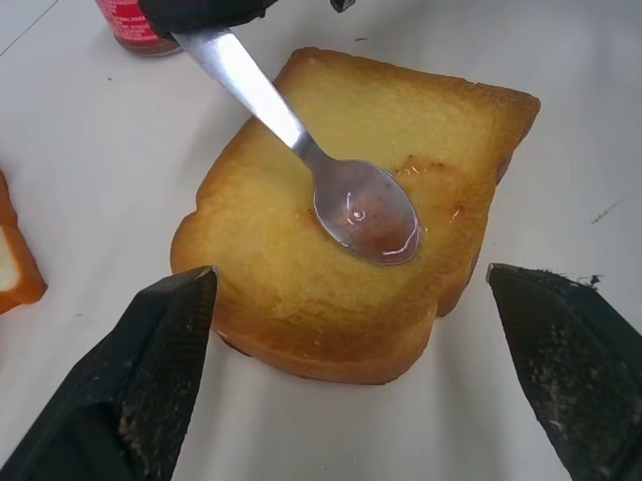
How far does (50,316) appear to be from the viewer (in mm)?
160

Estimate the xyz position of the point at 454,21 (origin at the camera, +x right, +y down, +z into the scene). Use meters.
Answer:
(0.080, -0.132, 0.234)

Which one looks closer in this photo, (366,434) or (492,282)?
(492,282)

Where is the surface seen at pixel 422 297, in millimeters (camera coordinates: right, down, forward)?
(31, 17, 120)

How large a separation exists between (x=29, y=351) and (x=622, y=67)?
0.302 m

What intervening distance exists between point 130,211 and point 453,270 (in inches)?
5.68

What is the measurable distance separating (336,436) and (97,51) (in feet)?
0.886

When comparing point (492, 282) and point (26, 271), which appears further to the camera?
point (26, 271)

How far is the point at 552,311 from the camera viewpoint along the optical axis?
0.245 feet

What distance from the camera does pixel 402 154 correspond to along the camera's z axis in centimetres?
15.0

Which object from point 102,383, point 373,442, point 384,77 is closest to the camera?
point 102,383

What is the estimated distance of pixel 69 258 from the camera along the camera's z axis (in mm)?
174

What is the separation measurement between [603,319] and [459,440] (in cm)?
7.3

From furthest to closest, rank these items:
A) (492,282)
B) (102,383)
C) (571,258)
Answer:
(571,258)
(492,282)
(102,383)

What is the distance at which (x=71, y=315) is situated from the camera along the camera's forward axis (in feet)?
0.524

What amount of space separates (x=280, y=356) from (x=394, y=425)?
1.73 inches

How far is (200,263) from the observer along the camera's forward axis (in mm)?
136

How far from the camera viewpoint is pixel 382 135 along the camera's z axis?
0.514 ft

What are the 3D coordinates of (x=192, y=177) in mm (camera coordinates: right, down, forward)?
(-61, -31, 189)

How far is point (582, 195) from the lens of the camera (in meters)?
0.163

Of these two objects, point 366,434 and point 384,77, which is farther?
point 384,77

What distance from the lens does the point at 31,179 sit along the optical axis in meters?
0.201

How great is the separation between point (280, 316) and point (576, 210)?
127 mm
